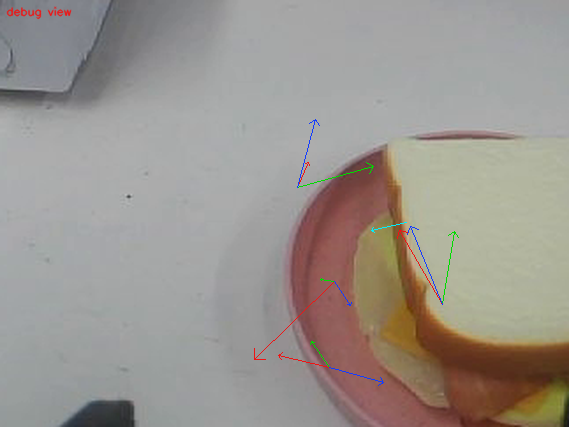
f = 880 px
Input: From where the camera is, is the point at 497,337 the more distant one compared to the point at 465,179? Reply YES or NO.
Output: NO
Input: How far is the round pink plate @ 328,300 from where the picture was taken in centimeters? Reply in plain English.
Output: Seen from the camera, the round pink plate @ 328,300 lies at a depth of 42.8 cm.
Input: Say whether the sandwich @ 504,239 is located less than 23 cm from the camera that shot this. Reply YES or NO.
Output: NO
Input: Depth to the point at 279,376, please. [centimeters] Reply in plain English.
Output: The camera's distance to the point at 279,376 comes out to 41.7 cm.
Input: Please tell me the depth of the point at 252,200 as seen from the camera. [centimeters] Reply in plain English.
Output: Along the camera's viewing axis, the point at 252,200 is 49.3 cm out.
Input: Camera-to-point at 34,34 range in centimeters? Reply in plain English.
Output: Along the camera's viewing axis, the point at 34,34 is 49.6 cm out.
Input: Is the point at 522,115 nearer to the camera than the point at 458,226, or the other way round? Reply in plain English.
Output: Comparing how far the point at 458,226 and the point at 522,115 are from the camera, the nearer is the point at 458,226.
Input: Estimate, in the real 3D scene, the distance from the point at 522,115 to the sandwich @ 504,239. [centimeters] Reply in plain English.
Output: The real-world distance between the point at 522,115 and the sandwich @ 504,239 is approximately 17.5 cm.
